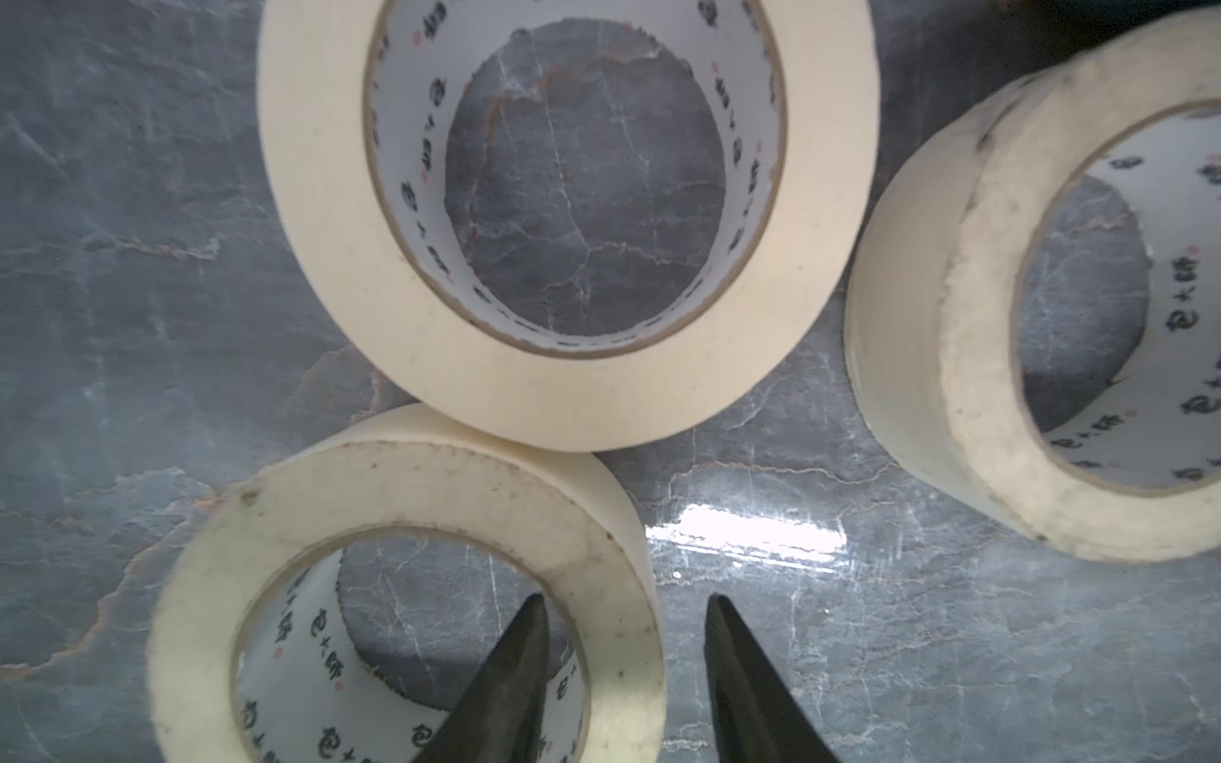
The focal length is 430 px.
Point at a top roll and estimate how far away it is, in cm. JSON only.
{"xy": [366, 70], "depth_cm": 7.7}
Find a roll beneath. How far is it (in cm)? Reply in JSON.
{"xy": [1108, 486], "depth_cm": 9.8}
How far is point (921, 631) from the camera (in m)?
0.143
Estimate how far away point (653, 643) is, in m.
0.089
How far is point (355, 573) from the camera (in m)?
0.129
